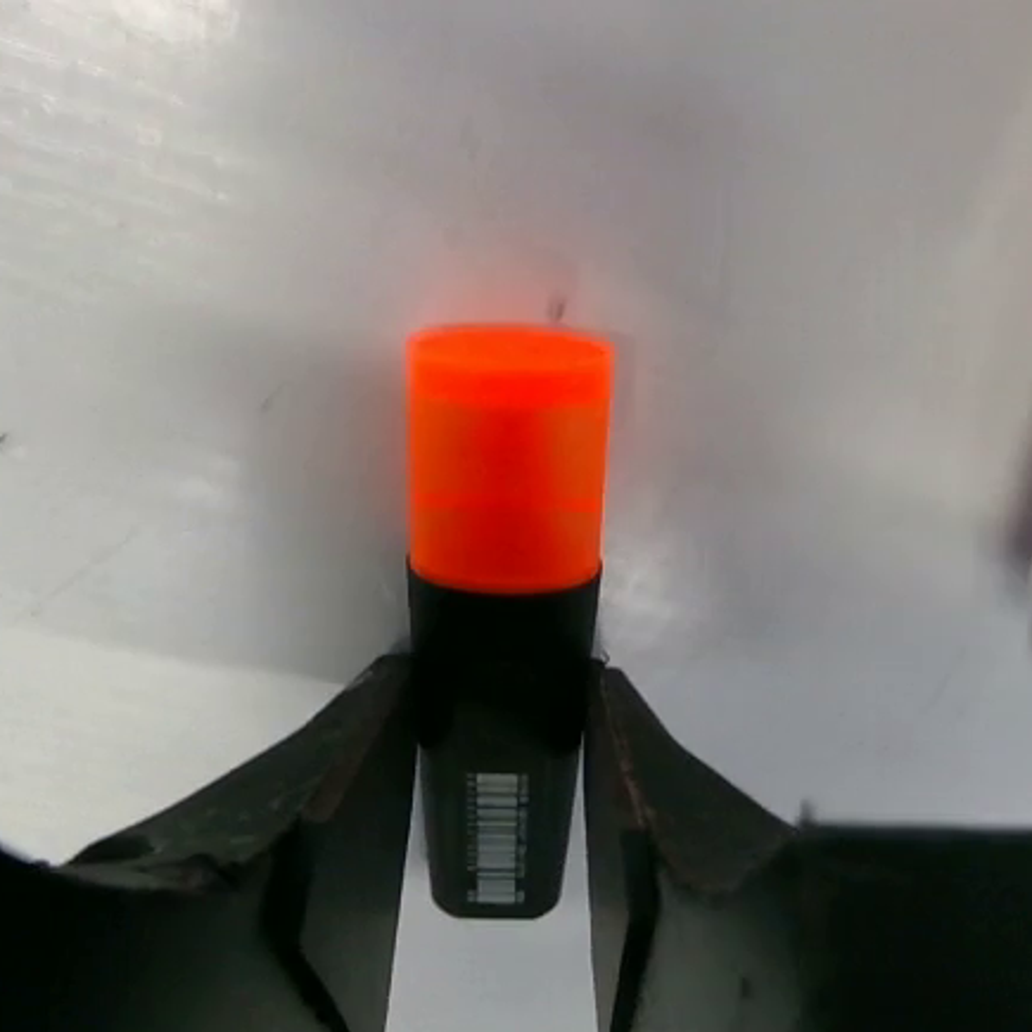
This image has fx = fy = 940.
Give your best guess for how wide the orange-capped highlighter located at (x=511, y=402) is. Answer in centimeters.

2.6

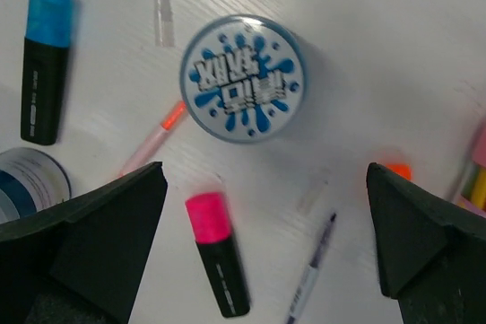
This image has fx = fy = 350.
Give your best guess for how wide the pink-capped highlighter located at (x=208, y=212) is. Answer in centimeters.

2.7

